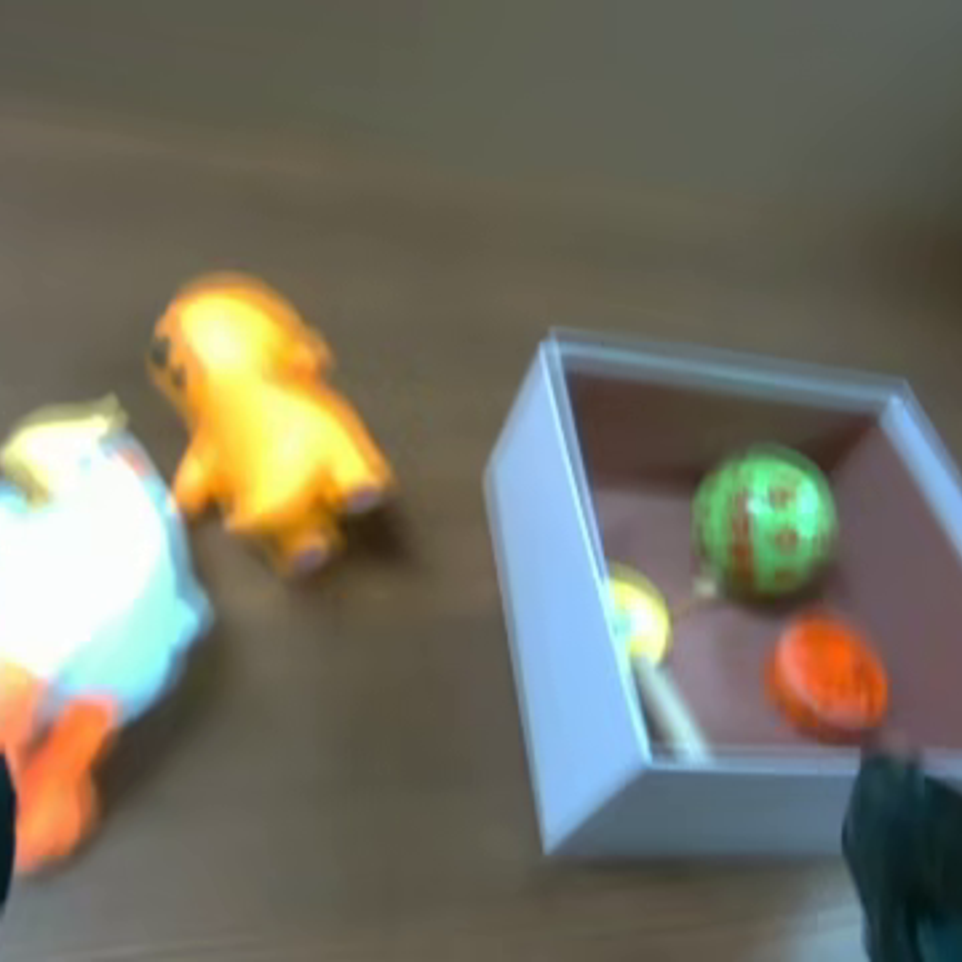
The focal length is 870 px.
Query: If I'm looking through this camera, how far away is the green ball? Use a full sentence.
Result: From the lens, the green ball is about 0.398 m away.
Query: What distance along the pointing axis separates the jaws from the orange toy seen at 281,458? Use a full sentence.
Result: In the gripper's forward direction, the gap from the tips to the orange toy seen at 281,458 measures 0.249 m.
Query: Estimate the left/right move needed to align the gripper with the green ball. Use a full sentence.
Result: For the fingers to line up with the green ball, the hand should shift 0.151 m right.
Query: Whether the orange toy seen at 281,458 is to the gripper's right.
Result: Nope
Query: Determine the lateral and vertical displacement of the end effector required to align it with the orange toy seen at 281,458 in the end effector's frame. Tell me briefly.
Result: It's 0.062 m left and 0.073 m down.
